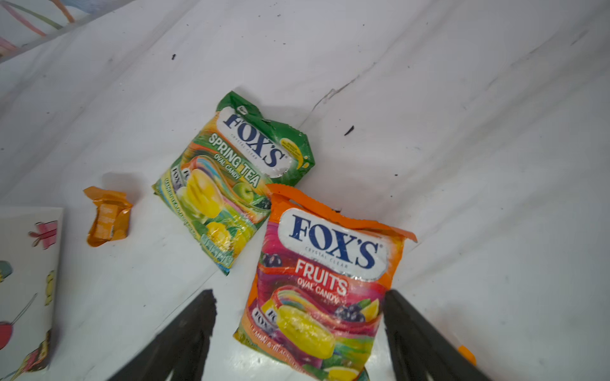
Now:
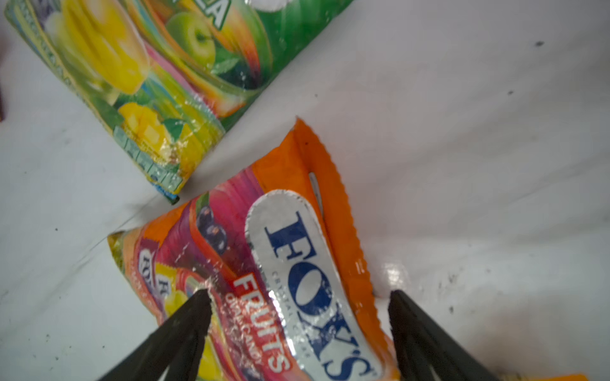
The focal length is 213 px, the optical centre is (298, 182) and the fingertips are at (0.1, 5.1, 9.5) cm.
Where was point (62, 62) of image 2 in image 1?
[181, 206]
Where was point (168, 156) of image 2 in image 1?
[228, 246]
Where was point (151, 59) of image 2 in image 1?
[224, 202]
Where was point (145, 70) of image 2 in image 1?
[221, 206]
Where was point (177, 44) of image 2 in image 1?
[237, 195]
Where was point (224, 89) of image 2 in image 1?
[257, 210]
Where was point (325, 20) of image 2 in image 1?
[300, 176]
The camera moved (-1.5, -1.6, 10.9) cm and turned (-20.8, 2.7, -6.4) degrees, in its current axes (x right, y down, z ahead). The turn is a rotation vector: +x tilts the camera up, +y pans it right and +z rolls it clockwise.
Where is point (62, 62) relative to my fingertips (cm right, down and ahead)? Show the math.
In image 1: (181, 206)
Lens distortion: small
Without the rotation = (181, 206) rotated by (20.8, -2.7, 6.4) degrees = (165, 112)
Shift in x = 165 - 62 = 103 px
Pixels from centre = 165 - 298 = -133 px
Depth = (focal length * move right - pixels from centre * move ahead) / shift = (213 * (-1.5) - (-133) * 10.9) / 103 = (-319.5 - (-1449.7)) / 103 = 1130.2 / 103 = 11.0 cm
Right of the camera ≈ -12.2 cm
Down from the camera ≈ -5.8 cm
Offset = (right, down, depth) - fingertips = (-12.2, -5.8, 11.0) - (0.1, 5.1, 9.5) = (-12.3, -10.9, 1.5) cm
Between the fingers? no
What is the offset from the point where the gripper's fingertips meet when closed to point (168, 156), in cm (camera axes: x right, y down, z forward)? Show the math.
In image 1: (228, 246)
Lens distortion: small
Without the rotation = (228, 246) rotated by (20.8, -2.7, 6.4) degrees = (217, 159)
Shift in x = 217 - 168 = 49 px
Pixels from centre = 217 - 298 = -81 px
Depth = (focal length * move right - pixels from centre * move ahead) / shift = (213 * (-1.5) - (-81) * 10.9) / 49 = (-319.5 - (-882.9)) / 49 = 563.4 / 49 = 11.5 cm
Right of the camera = (x - centre x) * depth / focal length = (168 - 298) * 11.5 / 213 = -7.0 cm
Down from the camera = (y - centre y) * depth / focal length = (156 - 182) * 11.5 / 213 = -1.4 cm
Offset = (right, down, depth) - fingertips = (-7.0, -1.4, 11.5) - (0.1, 5.1, 9.5) = (-7.1, -6.5, 2.0) cm
Between the fingers? no
